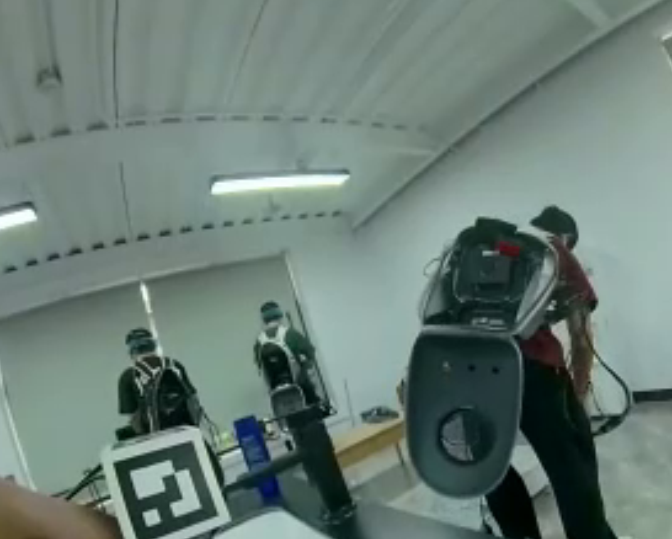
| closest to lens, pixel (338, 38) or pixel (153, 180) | pixel (338, 38) |
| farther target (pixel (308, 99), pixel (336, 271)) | pixel (336, 271) |
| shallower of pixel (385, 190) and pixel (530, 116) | pixel (530, 116) |
